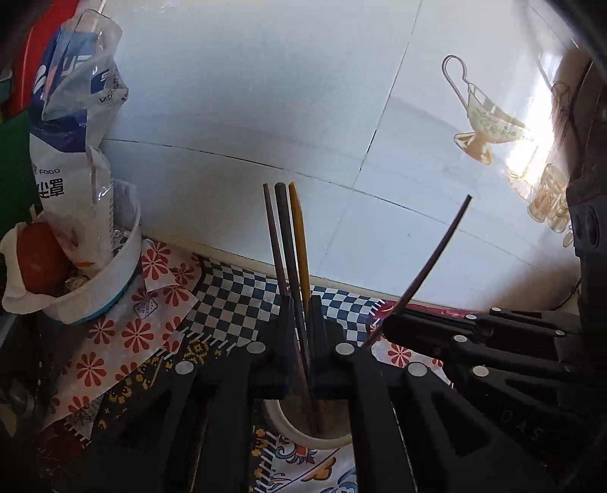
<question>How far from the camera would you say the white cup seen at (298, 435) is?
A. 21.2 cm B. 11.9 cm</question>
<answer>B</answer>
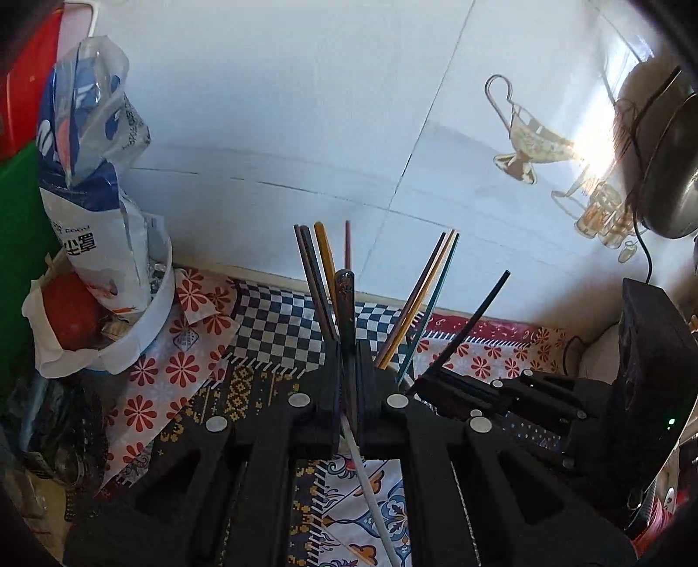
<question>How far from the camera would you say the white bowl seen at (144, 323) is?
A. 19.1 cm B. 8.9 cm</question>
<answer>A</answer>
